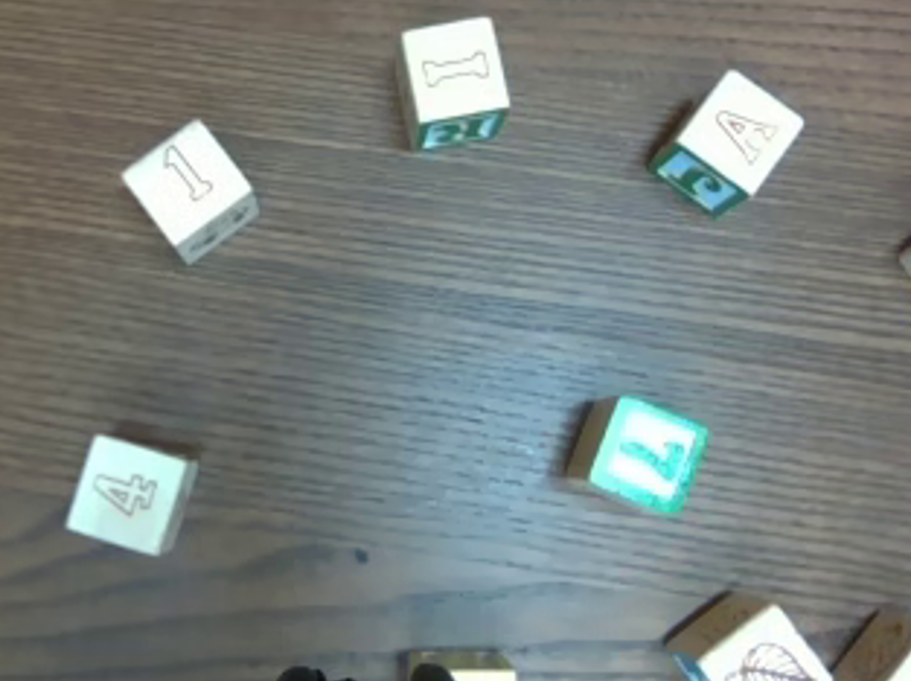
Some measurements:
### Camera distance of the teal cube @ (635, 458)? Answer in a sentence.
Seen from the camera, the teal cube @ (635, 458) lies at a depth of 28.6 centimeters.

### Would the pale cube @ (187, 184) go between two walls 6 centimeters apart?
Yes

